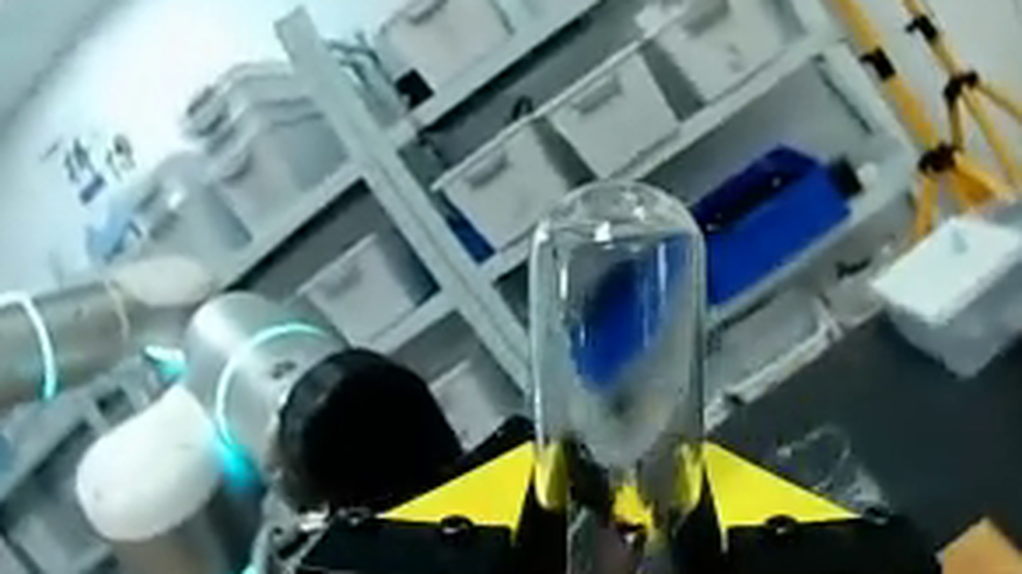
Width-wise, the white box at x=614, y=117 comes in at 0.25 meters.
In this image, the depth of the white box at x=614, y=117 is roughly 1.75 meters.
